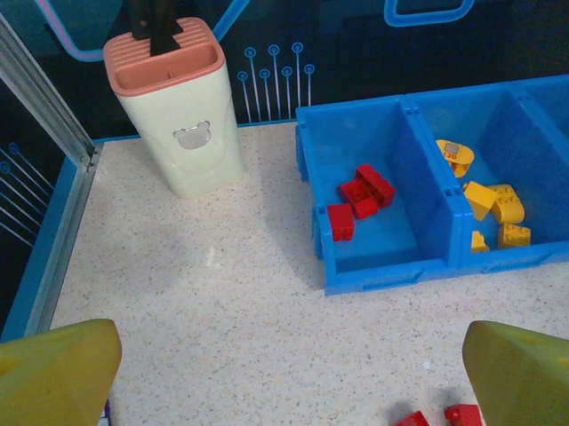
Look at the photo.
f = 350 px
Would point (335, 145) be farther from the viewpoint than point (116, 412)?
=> yes
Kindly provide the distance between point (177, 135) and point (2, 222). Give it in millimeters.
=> 274 millimetres
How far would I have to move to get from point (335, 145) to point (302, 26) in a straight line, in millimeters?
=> 184 millimetres
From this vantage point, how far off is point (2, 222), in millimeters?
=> 465 millimetres
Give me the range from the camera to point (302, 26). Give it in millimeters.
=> 509 millimetres
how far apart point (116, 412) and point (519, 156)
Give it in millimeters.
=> 592 millimetres
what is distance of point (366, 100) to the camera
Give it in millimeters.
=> 471 millimetres
